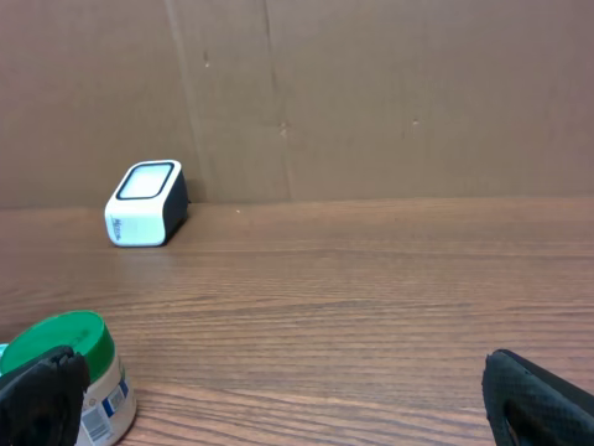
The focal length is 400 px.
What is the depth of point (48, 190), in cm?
76.9
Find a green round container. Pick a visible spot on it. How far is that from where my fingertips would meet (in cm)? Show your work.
Where the fingertips would meet: pixel (291, 368), depth ≈ 9.5 cm
Green round container: pixel (74, 328), depth ≈ 27.8 cm
Forward = object depth − fingertip depth = 27.8 − 9.5 = 18.3 cm
Right of the fingertips ≈ -15.1 cm
Down from the fingertips ≈ 4.0 cm
Distance = √(forward² + right² + down²) = √(18.3² + (-15.1)² + 4.0²) = 24.1 cm
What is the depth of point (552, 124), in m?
0.528
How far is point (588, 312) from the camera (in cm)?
35.1
